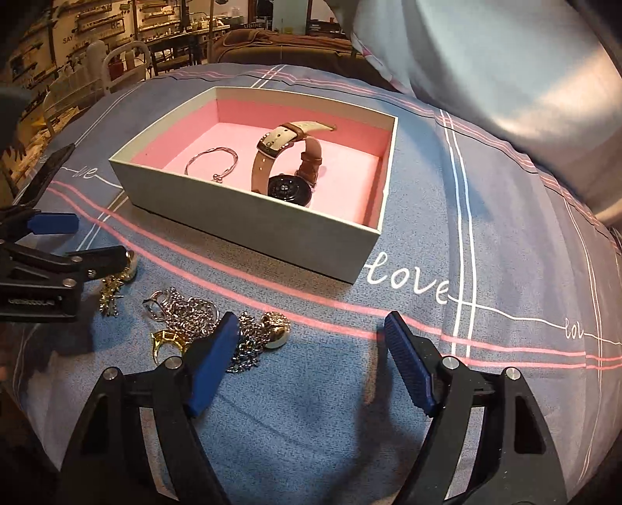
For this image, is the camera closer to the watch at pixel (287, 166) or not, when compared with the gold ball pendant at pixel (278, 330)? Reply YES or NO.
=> NO
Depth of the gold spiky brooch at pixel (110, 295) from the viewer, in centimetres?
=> 11.9cm
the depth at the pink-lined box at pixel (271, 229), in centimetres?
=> 12.5cm
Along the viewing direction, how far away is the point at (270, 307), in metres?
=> 0.132m
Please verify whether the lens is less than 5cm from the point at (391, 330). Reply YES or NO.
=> NO
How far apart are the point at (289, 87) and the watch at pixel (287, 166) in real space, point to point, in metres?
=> 0.210m
